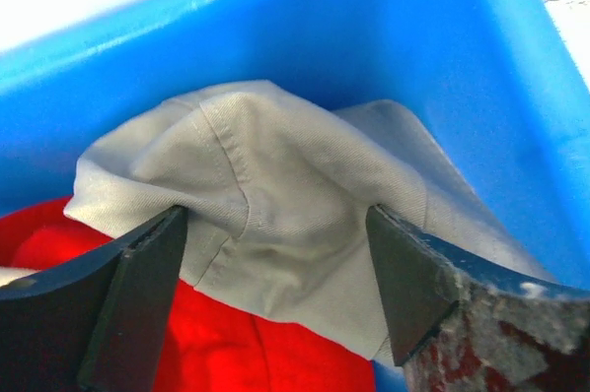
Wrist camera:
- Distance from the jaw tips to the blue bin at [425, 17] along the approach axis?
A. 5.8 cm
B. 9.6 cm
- A.
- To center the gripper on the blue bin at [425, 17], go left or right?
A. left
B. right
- B.
